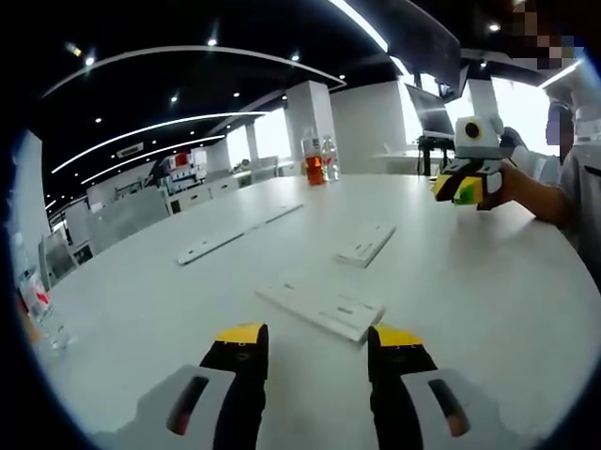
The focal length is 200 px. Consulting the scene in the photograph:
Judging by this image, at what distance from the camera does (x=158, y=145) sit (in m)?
4.264

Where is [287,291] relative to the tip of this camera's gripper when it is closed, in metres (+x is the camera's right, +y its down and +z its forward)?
(-0.023, 0.004, 0.054)

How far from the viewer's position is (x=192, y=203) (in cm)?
187.5

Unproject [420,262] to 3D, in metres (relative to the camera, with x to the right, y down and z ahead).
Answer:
(0.108, 0.031, 0.185)

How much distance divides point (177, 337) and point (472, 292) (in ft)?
0.849

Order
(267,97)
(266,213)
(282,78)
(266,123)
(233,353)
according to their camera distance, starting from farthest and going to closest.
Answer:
(266,123) → (267,97) → (282,78) → (266,213) → (233,353)

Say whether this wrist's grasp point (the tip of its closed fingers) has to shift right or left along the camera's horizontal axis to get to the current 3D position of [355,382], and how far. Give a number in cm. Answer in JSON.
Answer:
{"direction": "right", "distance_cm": 2.5}

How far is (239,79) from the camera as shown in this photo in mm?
2860

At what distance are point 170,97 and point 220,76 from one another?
1140 millimetres

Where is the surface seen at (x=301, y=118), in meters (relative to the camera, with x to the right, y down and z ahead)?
(-0.307, -2.522, 3.892)

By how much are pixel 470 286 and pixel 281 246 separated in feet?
0.769

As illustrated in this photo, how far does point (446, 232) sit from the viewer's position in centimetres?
23.2

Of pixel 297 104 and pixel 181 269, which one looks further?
pixel 297 104

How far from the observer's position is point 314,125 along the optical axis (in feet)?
12.495

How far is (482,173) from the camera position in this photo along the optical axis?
161 millimetres

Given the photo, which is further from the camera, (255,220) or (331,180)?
(331,180)

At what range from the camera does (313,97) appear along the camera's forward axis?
3.578m

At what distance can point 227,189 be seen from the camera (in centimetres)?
222.4

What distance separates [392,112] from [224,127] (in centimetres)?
519.2

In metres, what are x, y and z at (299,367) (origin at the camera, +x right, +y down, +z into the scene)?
(-0.010, 0.084, 0.102)

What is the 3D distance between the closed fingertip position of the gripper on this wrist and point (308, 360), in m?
0.035

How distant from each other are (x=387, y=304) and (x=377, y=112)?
4894mm

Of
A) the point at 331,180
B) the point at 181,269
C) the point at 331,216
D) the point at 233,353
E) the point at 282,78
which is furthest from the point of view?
the point at 282,78

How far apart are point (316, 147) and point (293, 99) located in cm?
421.9

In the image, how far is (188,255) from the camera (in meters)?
0.277

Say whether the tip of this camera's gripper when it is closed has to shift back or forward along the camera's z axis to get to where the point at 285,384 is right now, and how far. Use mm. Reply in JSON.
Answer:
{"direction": "back", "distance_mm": 33}

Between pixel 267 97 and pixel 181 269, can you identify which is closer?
pixel 181 269
